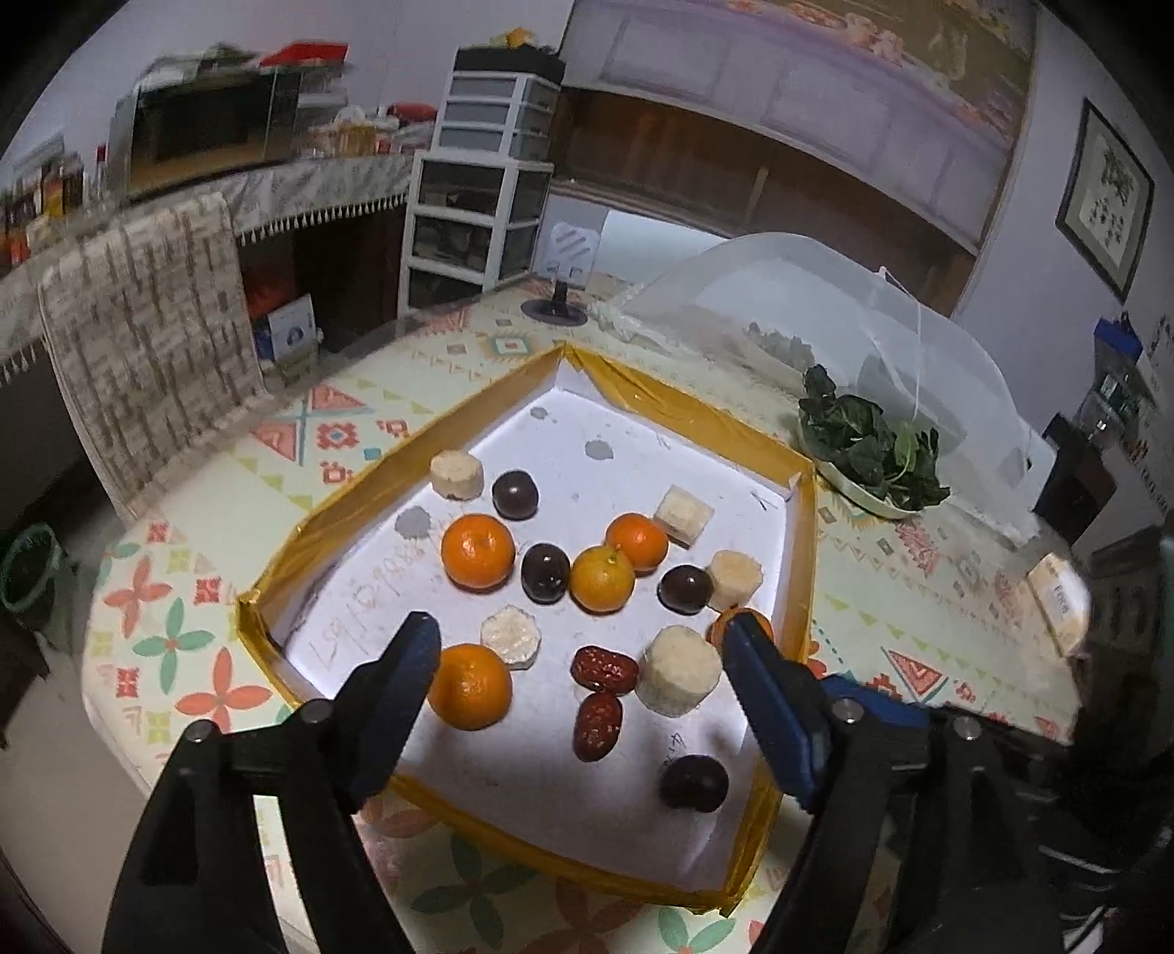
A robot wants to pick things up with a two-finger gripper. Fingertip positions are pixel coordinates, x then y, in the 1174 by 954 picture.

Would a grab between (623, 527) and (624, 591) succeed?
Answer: No

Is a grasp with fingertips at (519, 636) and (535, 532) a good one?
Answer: No

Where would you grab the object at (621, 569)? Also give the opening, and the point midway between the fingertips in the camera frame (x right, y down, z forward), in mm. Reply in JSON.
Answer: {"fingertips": [[574, 553], [574, 628]], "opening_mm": 47, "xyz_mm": [-4, 46, 227]}

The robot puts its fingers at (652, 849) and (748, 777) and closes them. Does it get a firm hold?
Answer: No

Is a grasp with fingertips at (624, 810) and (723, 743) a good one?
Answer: Yes

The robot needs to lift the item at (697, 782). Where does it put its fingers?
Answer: [[674, 828], [681, 746]]

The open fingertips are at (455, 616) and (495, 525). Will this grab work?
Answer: Yes

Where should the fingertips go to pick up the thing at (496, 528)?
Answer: [[428, 610], [520, 531]]

